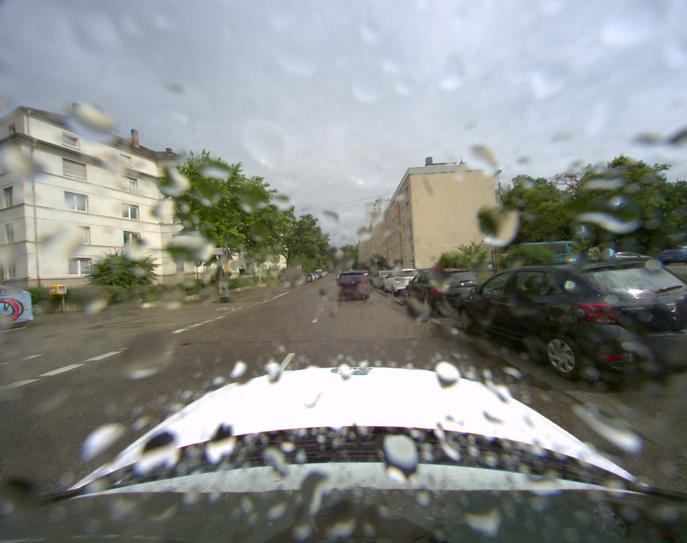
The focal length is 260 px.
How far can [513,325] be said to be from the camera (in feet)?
14.3

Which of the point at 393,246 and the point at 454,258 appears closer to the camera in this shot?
the point at 454,258

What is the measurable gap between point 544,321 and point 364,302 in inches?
368

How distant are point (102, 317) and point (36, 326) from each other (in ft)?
6.00

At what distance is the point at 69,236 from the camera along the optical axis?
23.9 m

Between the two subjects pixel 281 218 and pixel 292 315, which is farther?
pixel 281 218

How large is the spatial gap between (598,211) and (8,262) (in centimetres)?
4074

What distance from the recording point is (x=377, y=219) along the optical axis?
75258 millimetres

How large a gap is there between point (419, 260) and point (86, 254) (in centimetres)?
3779

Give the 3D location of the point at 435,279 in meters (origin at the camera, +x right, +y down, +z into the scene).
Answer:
(2.79, 0.28, 8.23)

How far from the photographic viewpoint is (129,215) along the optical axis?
28.4 meters

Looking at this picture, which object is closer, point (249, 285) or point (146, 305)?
point (146, 305)

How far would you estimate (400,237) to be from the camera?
48610mm

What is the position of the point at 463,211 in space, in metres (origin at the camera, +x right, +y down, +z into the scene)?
(16.91, -8.38, 37.67)

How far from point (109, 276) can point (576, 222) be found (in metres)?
25.7

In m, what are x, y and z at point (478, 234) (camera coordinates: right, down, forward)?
(18.97, -5.13, 37.58)

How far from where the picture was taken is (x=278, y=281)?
40395mm

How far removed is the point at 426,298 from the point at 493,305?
397 centimetres

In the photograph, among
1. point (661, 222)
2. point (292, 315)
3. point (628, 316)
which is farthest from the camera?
point (661, 222)

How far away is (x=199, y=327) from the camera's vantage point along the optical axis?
770cm

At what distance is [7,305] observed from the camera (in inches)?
345

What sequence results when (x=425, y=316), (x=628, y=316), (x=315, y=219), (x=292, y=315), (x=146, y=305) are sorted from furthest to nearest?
(x=315, y=219) → (x=146, y=305) → (x=292, y=315) → (x=425, y=316) → (x=628, y=316)

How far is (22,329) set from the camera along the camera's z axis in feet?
30.1
